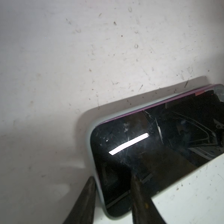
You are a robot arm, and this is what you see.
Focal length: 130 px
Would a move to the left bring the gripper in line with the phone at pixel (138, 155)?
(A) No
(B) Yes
(A) No
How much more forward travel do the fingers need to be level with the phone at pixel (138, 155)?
0.4 in
